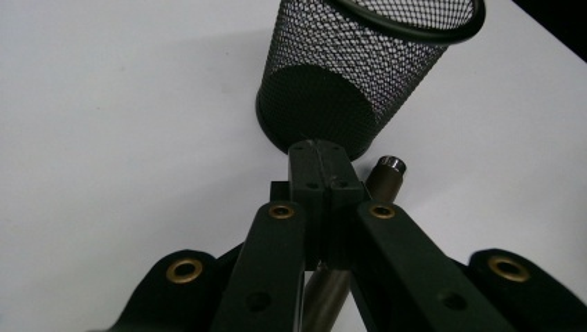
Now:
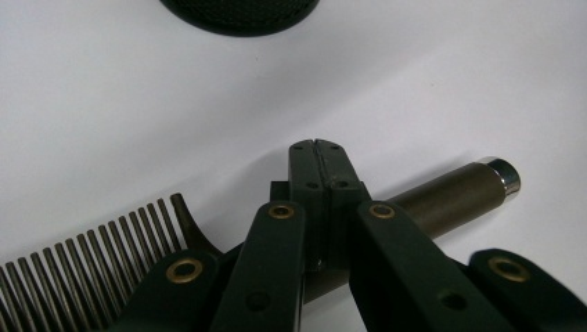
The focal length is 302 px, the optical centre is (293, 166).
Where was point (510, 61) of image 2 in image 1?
[501, 200]
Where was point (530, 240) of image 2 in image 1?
out of view
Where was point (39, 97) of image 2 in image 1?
[185, 197]
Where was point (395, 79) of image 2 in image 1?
[421, 207]
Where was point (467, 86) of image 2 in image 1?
[471, 217]
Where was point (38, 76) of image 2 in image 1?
[185, 181]
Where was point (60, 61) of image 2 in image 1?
[199, 172]
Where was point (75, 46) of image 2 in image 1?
[209, 161]
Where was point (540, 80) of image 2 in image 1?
[523, 217]
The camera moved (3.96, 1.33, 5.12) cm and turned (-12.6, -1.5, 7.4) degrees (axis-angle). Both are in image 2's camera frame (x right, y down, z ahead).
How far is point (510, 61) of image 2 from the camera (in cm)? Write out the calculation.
In image 1: (501, 200)
Lens distortion: small
Corrected for the turn = (501, 200) rotated by (12.6, 1.5, -7.4) degrees = (513, 105)
Parallax in y = 105 - 61 = 44 px
Pixels from centre = 105 - 166 = -61 px
Depth = (focal length * move down - pixels from centre * move ahead) / parallax = (302 * 1.33 - (-61) * 5.12) / 44 = (401.66 - (-312.32)) / 44 = 713.98 / 44 = 16.2 cm
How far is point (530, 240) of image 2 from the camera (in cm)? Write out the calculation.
In image 1: out of view, so can't triangulate
Estimated depth: about 12.2 cm
